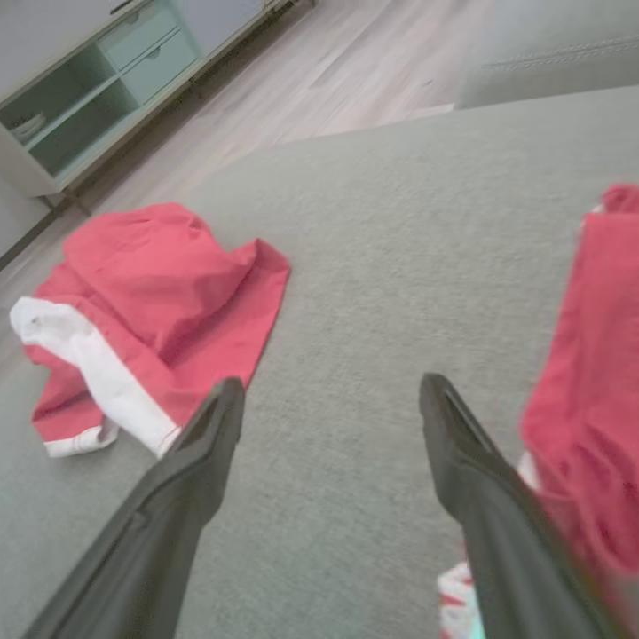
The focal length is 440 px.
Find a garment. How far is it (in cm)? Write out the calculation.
Location: (145, 320)
Edges: (83, 452), (189, 212)
Size in pixels = √((189 - 83)² + (452 - 212)²) = 262 px
Actual size ≈ 16.1 cm
Depth = focal length · actual size / size in pixels = 440 · 16.1 / 262 = 27.0 cm
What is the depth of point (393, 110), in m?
1.238
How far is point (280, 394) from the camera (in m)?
0.208
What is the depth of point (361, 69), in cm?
155.6
